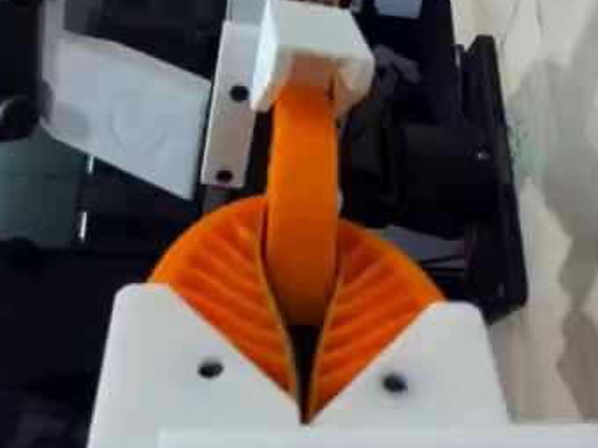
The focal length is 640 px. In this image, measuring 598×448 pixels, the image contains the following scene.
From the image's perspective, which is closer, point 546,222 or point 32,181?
point 546,222

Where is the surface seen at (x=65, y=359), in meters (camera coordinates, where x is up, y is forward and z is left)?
(-0.225, 1.092, 0.389)

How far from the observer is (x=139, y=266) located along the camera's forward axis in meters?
1.135

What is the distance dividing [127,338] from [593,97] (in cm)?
28.1

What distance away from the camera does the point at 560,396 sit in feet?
1.158

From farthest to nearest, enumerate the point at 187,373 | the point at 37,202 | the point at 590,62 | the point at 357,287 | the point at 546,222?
the point at 37,202 > the point at 546,222 > the point at 590,62 > the point at 357,287 > the point at 187,373

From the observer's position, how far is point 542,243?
37.7 centimetres

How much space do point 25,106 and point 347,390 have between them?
0.793ft

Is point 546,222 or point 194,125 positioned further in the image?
point 546,222

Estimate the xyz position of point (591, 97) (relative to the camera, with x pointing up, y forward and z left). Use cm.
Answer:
(6.6, 33.0, -15.2)

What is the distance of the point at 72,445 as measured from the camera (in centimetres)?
78.4

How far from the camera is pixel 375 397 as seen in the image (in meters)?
0.138

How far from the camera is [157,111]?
0.973 feet

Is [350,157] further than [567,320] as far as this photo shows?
Yes

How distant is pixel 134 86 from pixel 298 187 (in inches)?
5.91

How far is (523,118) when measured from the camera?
0.405m

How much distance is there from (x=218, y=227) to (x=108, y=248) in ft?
3.309

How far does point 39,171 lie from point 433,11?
1.314 meters

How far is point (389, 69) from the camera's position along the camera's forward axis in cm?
119.8

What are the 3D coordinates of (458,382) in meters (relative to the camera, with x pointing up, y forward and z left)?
(-0.034, 0.142, -0.035)

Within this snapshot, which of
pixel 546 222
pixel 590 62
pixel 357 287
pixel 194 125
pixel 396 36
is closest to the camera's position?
pixel 357 287

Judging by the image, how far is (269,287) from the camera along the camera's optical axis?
6.83 inches

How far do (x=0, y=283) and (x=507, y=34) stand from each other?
3.142 feet
